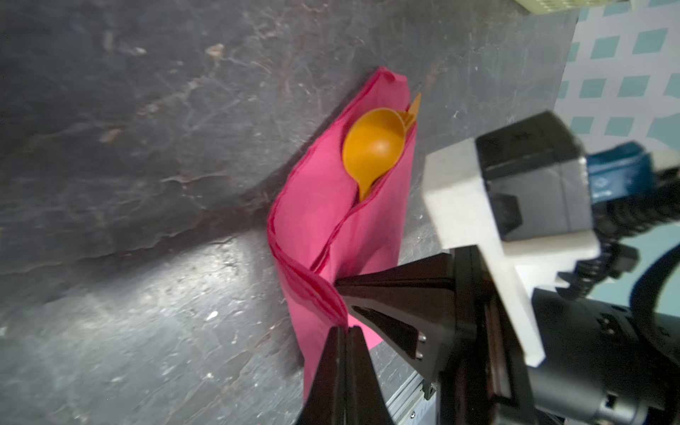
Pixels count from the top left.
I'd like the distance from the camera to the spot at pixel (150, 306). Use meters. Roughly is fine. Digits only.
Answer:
0.10
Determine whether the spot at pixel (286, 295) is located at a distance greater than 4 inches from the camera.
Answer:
Yes.
